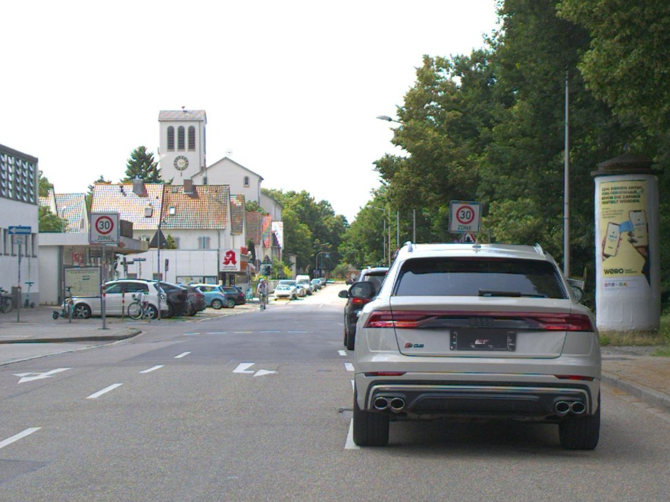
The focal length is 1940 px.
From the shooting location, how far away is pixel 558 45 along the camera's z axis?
44.3 meters

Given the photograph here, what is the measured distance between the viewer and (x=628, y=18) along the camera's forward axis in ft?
78.3

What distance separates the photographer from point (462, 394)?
14483 millimetres

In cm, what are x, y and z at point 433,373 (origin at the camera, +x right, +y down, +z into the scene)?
(74, 91, 1455)

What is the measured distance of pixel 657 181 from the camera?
4415cm

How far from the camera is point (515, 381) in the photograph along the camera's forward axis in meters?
14.5

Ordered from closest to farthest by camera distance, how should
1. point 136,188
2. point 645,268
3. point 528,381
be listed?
point 528,381 < point 645,268 < point 136,188

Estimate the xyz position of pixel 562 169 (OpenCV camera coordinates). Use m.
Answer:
(5.80, -2.06, 49.46)

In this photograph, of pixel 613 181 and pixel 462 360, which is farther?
pixel 613 181

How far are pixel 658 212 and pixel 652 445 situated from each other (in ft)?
92.3

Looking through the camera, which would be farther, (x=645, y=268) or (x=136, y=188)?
(x=136, y=188)

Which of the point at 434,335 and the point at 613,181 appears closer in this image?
the point at 434,335

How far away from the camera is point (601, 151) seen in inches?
2012

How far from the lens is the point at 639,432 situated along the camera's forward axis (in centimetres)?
1783

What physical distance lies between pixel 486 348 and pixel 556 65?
3467 centimetres

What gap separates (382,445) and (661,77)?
11.4 meters

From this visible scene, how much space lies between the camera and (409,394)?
14517 millimetres

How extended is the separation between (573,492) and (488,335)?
200 cm

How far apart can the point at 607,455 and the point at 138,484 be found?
4.11 m

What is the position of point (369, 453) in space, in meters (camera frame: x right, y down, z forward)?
(0.27, 1.59, 15.34)

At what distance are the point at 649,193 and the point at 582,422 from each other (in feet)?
98.8

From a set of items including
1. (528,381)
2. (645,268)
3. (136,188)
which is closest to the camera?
(528,381)

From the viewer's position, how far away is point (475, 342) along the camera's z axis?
1457cm
